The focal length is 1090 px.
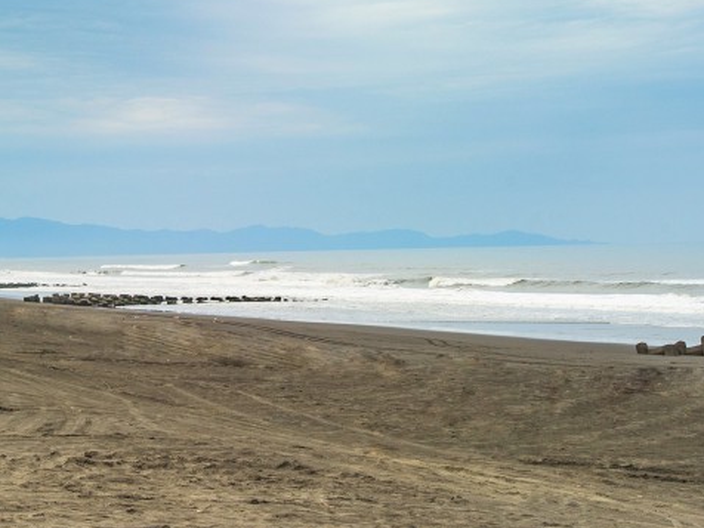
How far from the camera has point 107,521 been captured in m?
7.48

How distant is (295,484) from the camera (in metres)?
9.48

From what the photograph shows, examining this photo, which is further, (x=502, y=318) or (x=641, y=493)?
(x=502, y=318)

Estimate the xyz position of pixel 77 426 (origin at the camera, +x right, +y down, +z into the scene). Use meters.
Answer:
(-3.09, 1.84, 12.10)

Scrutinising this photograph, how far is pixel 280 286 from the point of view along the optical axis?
6033cm

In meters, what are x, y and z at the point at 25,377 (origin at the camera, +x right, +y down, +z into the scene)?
(-5.04, 1.78, 16.47)

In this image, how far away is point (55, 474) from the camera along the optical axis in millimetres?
9159

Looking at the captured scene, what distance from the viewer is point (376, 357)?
69.8 feet

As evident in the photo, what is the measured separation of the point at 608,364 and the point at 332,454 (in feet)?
33.1

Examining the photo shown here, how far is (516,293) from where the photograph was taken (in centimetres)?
5119

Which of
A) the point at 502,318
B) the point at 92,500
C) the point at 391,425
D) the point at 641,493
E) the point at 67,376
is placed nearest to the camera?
the point at 92,500

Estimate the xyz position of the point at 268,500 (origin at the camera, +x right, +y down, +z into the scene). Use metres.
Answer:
(-0.67, 1.86, 8.68)

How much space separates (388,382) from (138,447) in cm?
773

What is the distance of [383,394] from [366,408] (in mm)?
1401

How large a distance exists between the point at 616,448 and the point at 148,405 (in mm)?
5845

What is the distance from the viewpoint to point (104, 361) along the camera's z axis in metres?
19.6

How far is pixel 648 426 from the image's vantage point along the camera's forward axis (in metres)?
14.5

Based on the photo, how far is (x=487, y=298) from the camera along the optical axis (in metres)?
47.7

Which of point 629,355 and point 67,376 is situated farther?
point 629,355

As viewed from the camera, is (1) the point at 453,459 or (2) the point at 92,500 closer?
(2) the point at 92,500

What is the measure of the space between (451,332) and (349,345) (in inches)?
230

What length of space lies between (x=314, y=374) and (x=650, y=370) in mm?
5596

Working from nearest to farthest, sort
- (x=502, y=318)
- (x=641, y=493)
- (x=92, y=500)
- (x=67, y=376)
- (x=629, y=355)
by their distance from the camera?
(x=92, y=500) → (x=641, y=493) → (x=67, y=376) → (x=629, y=355) → (x=502, y=318)
